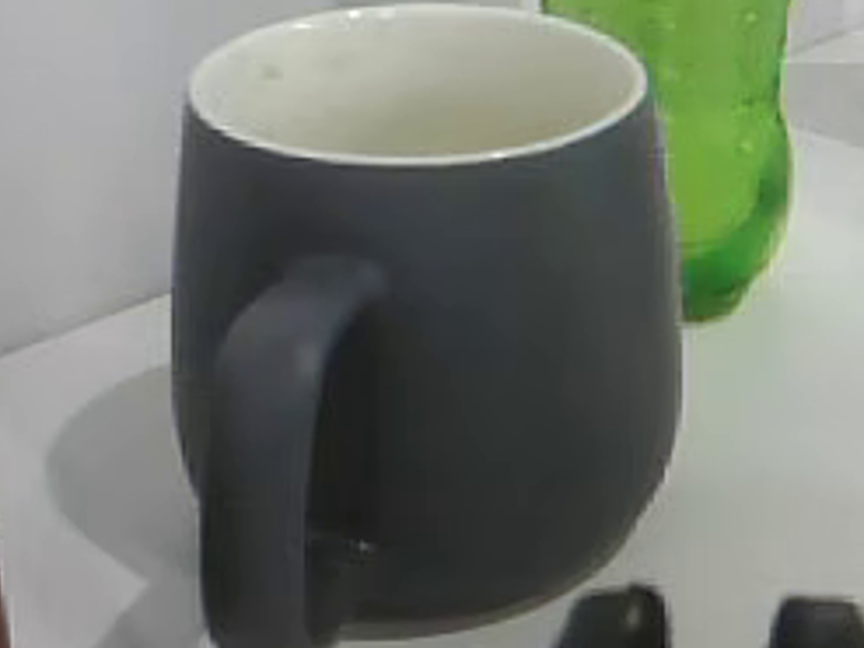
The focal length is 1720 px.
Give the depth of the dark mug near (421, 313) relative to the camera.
26 centimetres.
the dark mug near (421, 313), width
9 centimetres.
